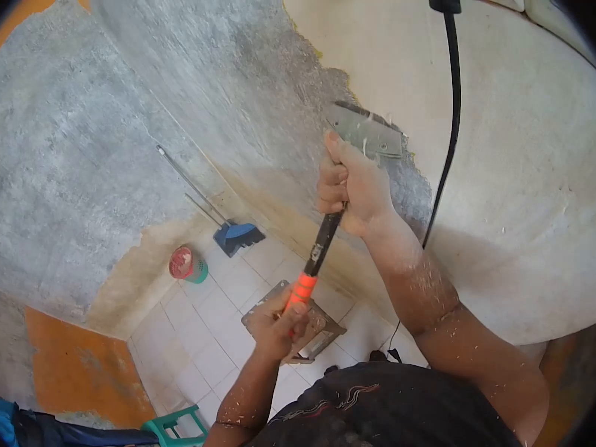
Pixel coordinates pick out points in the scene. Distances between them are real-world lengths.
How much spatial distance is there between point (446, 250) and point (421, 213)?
0.08m

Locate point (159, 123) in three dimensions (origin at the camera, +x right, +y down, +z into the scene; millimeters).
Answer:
(-850, -634, 1140)

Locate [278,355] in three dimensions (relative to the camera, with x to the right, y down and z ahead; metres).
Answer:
(-0.026, 0.187, 0.288)

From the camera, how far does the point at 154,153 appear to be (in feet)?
4.02

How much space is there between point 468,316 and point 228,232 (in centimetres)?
176.8

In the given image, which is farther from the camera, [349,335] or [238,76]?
[349,335]

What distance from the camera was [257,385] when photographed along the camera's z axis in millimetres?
286

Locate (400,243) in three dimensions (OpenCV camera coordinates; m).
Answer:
(0.116, 0.022, 0.241)

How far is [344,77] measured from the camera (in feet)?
0.68

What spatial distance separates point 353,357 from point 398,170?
129.9cm

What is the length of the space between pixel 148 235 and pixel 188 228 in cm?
34.3

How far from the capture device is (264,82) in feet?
1.02

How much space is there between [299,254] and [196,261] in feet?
2.77

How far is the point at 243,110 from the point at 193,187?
129.4cm

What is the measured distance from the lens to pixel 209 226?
1.84m

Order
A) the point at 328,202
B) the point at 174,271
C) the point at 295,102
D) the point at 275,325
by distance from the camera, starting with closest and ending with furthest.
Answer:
1. the point at 328,202
2. the point at 275,325
3. the point at 295,102
4. the point at 174,271

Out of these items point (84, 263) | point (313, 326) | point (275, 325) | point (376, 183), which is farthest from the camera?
point (84, 263)

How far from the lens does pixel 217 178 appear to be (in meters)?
1.64

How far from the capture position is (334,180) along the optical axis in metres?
0.24

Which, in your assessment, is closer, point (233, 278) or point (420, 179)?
point (420, 179)

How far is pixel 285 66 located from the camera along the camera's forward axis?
0.25 m

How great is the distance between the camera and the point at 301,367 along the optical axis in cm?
126.5

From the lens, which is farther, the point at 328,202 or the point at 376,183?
the point at 328,202
